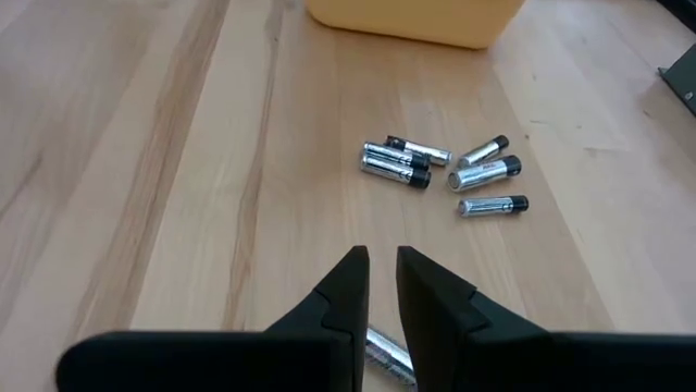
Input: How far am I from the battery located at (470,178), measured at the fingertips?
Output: about 12.5 centimeters
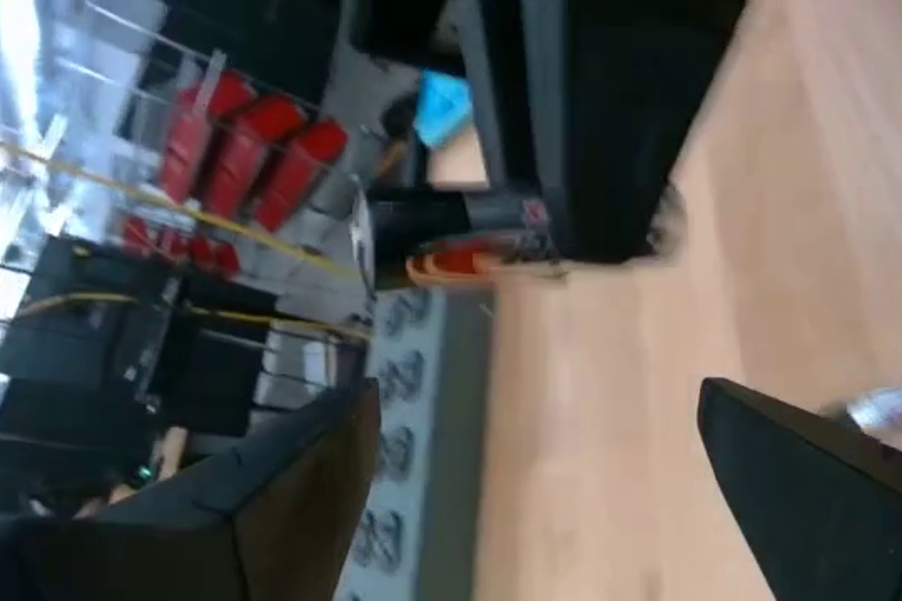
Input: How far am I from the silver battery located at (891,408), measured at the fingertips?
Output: about 11.5 centimeters
